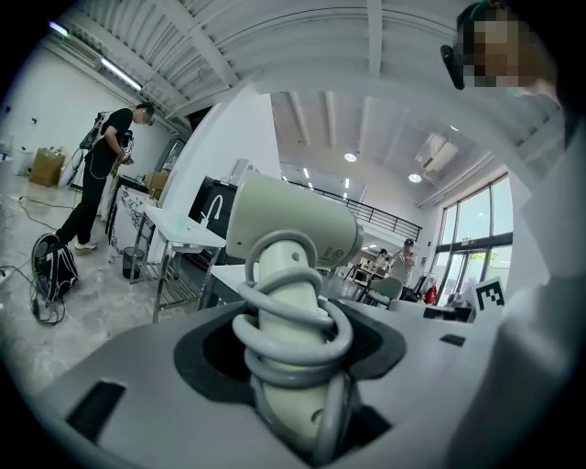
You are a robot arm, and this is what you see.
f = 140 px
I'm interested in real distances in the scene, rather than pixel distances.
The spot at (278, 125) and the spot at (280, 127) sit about 0.18m from each other.
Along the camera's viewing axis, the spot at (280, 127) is 6.21m out.
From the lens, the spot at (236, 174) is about 2.66m away.
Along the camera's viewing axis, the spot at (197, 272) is 1.26m out.
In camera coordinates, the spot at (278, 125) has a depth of 6.06m.
